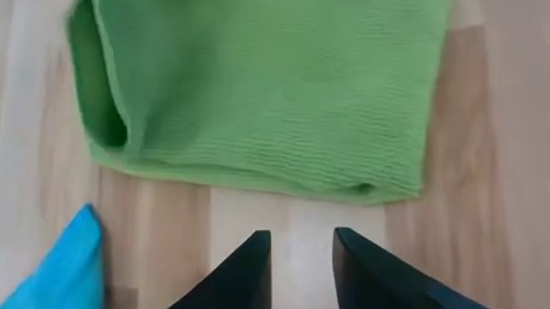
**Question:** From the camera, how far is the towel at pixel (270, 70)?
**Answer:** 215 mm

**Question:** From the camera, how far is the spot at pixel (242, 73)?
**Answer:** 219 mm

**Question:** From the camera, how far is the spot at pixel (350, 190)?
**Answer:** 187 mm

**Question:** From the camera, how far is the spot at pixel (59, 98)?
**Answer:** 271 mm

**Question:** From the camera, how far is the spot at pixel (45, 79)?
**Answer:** 280 mm

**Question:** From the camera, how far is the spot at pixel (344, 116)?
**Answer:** 196 mm

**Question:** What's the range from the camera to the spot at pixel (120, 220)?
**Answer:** 231 mm

